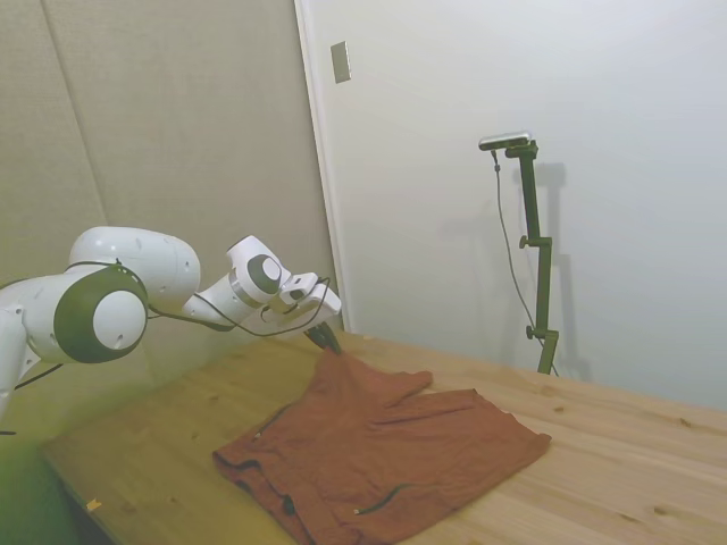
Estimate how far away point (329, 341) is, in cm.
105.1
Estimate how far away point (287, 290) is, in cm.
97.4
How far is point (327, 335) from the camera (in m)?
1.048
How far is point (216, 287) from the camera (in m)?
0.900
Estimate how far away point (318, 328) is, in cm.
103.9
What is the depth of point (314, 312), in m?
1.005
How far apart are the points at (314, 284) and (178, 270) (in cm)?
35.3
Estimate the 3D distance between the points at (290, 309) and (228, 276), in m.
0.170
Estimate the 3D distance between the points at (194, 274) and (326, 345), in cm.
43.7
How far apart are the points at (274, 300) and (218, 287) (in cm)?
13.1
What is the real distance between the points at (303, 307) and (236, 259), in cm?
18.7
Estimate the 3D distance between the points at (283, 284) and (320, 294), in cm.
8.7
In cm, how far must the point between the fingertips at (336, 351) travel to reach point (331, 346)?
2.7
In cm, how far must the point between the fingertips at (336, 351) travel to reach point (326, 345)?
3.3
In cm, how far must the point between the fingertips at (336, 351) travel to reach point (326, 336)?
5.7
